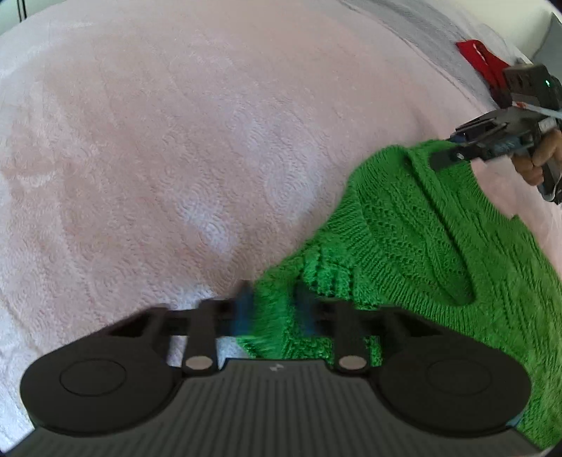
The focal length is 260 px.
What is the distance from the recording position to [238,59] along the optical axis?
0.20 meters

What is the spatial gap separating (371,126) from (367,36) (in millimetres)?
265

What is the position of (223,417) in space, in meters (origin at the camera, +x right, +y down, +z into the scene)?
(-0.012, 0.038, 0.045)

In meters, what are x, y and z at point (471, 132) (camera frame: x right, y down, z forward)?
(0.187, -0.101, 0.198)

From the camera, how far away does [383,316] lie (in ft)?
0.29

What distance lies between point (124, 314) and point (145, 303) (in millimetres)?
12

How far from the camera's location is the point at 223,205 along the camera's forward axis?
0.14m

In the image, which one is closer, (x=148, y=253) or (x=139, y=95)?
(x=148, y=253)

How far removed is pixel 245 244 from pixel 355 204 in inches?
2.92

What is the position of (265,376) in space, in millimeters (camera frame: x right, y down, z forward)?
(-4, 35, 59)

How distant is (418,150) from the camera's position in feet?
0.68

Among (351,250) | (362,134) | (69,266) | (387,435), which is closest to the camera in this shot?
(387,435)

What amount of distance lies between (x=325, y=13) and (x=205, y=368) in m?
0.51

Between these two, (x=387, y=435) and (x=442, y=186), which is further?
(x=442, y=186)

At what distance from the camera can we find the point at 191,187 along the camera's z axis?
138 mm

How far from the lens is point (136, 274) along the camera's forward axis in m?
0.11

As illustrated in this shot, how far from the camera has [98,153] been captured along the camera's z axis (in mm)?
130

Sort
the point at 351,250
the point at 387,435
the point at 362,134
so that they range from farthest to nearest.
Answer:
the point at 362,134, the point at 351,250, the point at 387,435

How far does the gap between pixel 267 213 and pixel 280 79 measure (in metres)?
0.13

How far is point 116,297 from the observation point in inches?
4.08

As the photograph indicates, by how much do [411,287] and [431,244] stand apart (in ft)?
0.14

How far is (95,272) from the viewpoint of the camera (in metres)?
0.10

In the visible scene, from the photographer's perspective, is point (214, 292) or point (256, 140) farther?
point (256, 140)
